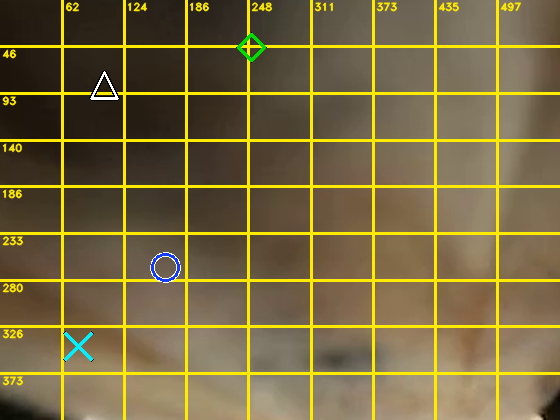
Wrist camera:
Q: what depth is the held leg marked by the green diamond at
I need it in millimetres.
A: 51 millimetres, roughly.
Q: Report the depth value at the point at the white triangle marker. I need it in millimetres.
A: Roughly 52 millimetres.
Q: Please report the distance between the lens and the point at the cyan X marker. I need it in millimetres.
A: Estimated at 65 millimetres.
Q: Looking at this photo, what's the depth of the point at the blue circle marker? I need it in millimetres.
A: About 63 millimetres.
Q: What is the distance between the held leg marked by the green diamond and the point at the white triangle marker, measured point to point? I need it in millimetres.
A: Just about 15 millimetres.
